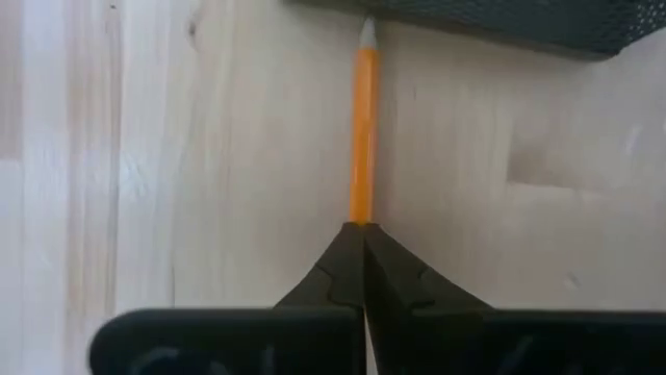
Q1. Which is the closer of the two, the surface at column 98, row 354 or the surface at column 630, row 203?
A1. It looks like the surface at column 98, row 354 is nearer.

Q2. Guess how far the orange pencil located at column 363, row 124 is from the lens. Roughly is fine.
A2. Roughly 10 cm.

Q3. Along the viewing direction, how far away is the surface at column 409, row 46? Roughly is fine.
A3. 9 cm.

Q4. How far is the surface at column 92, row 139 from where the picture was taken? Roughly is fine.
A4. The surface at column 92, row 139 sits about 11 cm away.

